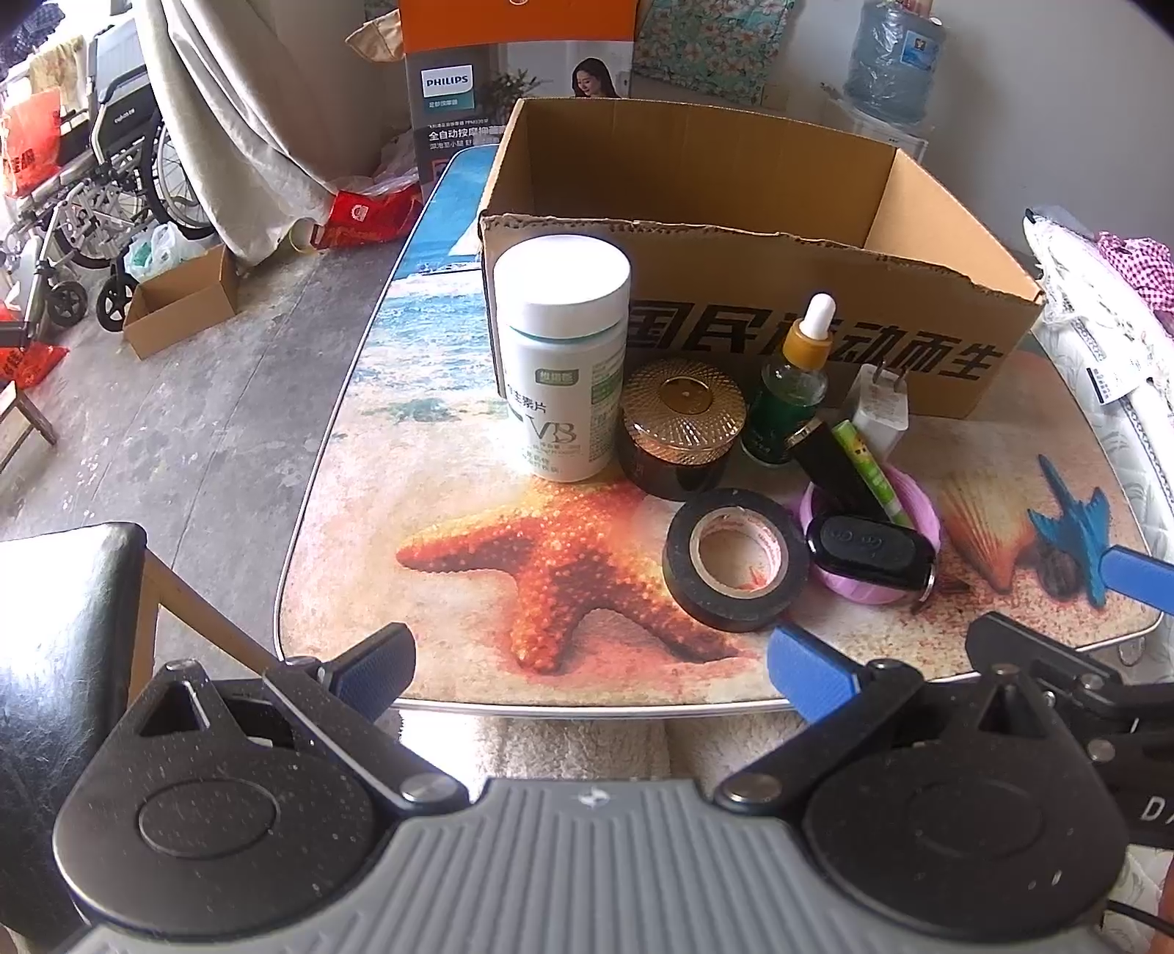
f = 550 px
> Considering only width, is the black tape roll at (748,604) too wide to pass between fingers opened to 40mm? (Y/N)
Y.
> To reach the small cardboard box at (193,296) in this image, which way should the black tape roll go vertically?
Up.
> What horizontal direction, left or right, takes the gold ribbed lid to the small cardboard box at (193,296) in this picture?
Left.
